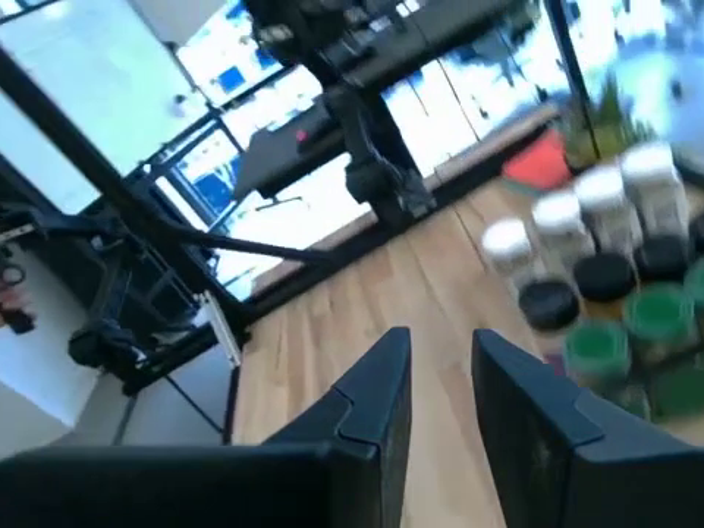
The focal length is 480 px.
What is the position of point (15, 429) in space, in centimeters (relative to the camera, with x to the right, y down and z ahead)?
(-177.8, 87.8, 268.8)

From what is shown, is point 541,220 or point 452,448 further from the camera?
point 452,448

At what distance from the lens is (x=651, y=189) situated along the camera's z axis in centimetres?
42.3

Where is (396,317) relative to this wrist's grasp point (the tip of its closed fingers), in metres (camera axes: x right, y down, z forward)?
(0.048, 0.062, 0.607)

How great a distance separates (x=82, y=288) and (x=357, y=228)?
8.269ft

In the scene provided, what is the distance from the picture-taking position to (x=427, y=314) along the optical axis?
678 mm

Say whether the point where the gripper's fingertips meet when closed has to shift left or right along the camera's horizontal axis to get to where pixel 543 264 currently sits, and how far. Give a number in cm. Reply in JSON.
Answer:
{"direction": "right", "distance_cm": 16.8}

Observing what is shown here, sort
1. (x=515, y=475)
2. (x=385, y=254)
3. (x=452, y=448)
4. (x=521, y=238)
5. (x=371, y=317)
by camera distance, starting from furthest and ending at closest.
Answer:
(x=385, y=254) > (x=371, y=317) > (x=452, y=448) > (x=521, y=238) > (x=515, y=475)

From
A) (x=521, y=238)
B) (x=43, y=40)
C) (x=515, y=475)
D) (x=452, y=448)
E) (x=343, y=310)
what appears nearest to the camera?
(x=515, y=475)

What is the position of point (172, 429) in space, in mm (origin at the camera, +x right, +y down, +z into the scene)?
(-806, 749, 2227)

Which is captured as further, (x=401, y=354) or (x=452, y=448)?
(x=452, y=448)

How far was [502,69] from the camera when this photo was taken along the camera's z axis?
317.5 centimetres

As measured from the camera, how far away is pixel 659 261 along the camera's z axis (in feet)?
1.092

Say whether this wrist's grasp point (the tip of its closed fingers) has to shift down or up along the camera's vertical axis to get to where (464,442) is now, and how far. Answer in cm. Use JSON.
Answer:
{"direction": "down", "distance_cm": 16.9}

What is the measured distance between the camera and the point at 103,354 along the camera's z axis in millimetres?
922

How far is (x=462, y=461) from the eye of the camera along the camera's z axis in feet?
1.553

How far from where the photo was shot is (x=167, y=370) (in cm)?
99.6

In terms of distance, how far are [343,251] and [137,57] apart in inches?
105.01

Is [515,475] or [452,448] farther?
[452,448]

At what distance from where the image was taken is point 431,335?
64.0cm

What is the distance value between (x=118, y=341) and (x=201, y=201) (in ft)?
8.110

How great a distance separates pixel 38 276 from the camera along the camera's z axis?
2.969 m

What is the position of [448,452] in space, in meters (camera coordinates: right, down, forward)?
(0.102, 0.199, 0.492)

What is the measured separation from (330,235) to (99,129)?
2.229 meters

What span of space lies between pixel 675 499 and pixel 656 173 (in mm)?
467

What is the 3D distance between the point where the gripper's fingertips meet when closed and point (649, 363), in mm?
270

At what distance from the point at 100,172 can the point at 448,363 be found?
24.30 inches
